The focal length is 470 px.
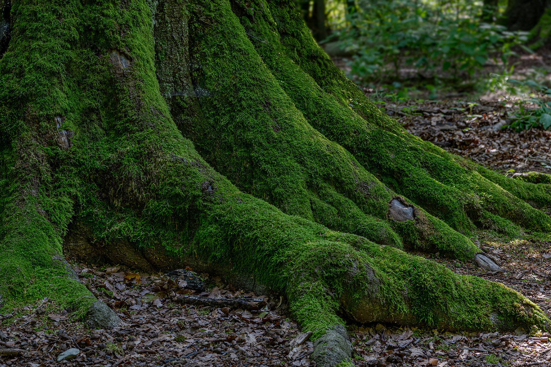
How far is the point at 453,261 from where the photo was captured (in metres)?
4.08

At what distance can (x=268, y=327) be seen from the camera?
300 centimetres

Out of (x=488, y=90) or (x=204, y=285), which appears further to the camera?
(x=488, y=90)

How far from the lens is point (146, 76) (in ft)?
12.5

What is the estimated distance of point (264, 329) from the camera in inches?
118

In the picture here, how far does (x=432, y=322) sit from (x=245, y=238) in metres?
1.39

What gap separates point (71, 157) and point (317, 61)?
2.82 metres

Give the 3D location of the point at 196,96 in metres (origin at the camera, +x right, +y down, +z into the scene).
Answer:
(-0.71, -0.78, 4.17)

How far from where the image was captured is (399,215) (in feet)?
13.9

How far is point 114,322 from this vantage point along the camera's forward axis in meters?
2.86

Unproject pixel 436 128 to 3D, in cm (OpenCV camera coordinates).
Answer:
(278, -95, 809)

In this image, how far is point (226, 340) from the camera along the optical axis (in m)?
2.86

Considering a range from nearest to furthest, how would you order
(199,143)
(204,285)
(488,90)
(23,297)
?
(23,297) → (204,285) → (199,143) → (488,90)

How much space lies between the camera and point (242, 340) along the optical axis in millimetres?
2866

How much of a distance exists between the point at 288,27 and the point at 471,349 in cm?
355

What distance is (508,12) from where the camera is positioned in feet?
52.7

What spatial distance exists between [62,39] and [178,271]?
2.00 m

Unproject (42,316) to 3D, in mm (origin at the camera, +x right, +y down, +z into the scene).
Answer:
(-1407, 799, 2810)

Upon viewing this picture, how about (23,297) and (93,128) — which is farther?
(93,128)

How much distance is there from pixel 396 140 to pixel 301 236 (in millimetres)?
2044

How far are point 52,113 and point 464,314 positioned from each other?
328cm

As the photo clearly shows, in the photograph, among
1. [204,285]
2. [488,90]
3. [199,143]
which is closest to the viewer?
[204,285]

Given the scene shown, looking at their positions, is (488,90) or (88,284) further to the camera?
(488,90)
